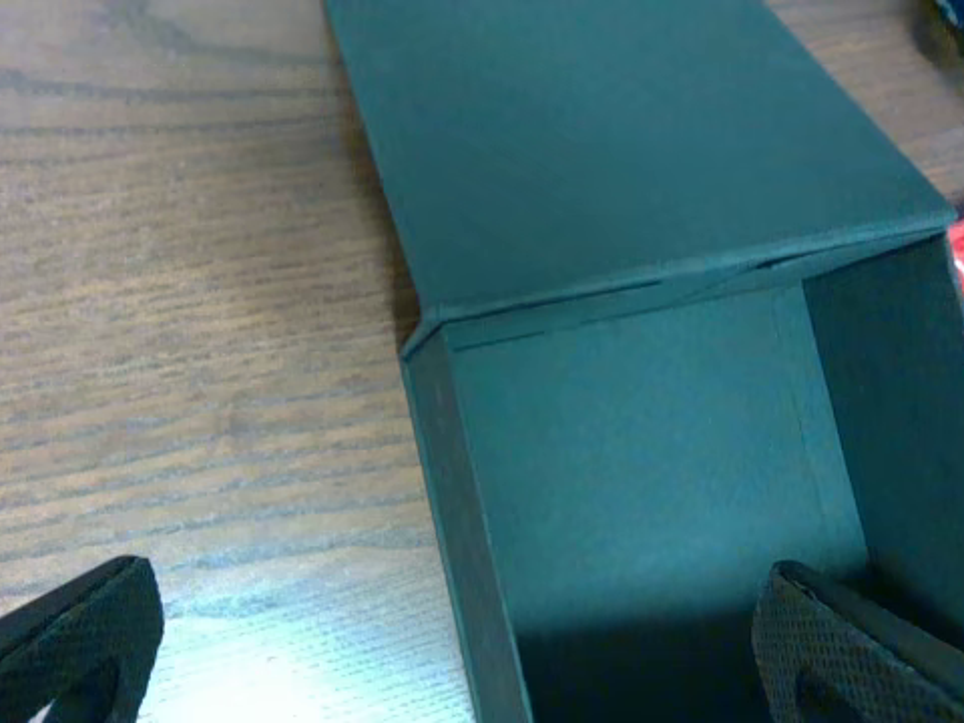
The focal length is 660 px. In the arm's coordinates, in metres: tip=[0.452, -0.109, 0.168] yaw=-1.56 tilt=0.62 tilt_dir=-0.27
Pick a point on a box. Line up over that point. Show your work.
Box: at (699, 394)
Where the gripper would land: (364, 500)
Offset right in the image ~ 0.151 m
Offset up in the image ~ 0.046 m
Image right, in the arm's axes = (cos(yaw), sin(yaw)) = (cos(-1.56), sin(-1.56)) = (0.011, -1.000)
Image up, in the arm's axes = (-sin(yaw), cos(yaw)) = (1.000, 0.011)
Move = offset right * image right + offset up * image up = 0.151 * (0.011, -1.000) + 0.046 * (1.000, 0.011) = (0.048, -0.150) m
Goal = tip + move = (0.452, -0.109) + (0.048, -0.150) = (0.500, -0.259) m
Length of the move = sqrt(0.048**2 + (-0.150)**2) = 0.157 m
Lined up to begin with (within 0.02 m)? 0.157 >= 0.02, so no
